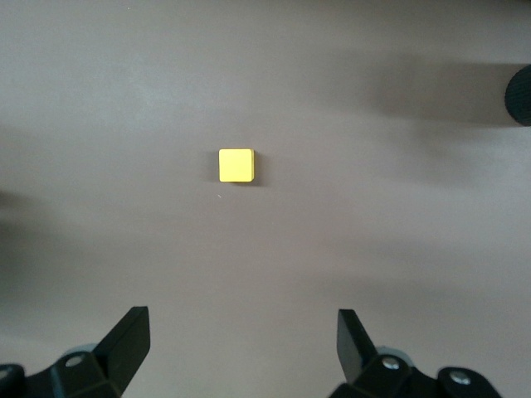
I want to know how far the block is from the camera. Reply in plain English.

The distance between the lens and the block is 48.8 cm.

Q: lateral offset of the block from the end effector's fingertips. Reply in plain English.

With respect to the gripper tips, the lateral displacement of the block is 3.4 cm to the left.

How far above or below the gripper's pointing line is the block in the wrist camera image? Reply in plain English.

In the wrist view, the vertical jog that puts the tool tip in line with the block is 7.3 cm up.

